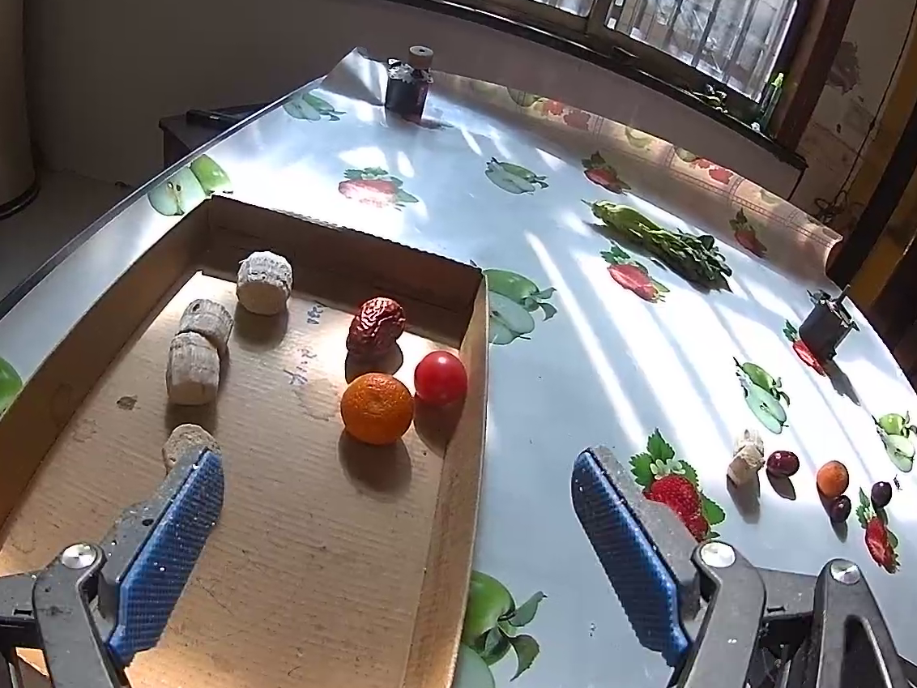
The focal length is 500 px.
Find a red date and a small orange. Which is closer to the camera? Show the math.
Red date: pixel (380, 321), depth ≈ 29.0 cm
Small orange: pixel (375, 402), depth ≈ 23.8 cm
Depths: 23.8 < 29.0
Answer: small orange
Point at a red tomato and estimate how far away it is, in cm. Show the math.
Location: (438, 376)
Edge pixels: (414, 377), (467, 377)
Size in the image = 467 − 414 = 53 px
True size ≈ 2.9 cm
Distance from the camera = focal length × true size ÷ size in the image = 500 × 2.9 ÷ 53 = 27.4 cm
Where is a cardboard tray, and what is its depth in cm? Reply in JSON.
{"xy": [303, 658], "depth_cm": 16.4}
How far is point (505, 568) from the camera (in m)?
0.216
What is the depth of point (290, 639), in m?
0.169
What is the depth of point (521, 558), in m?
0.221
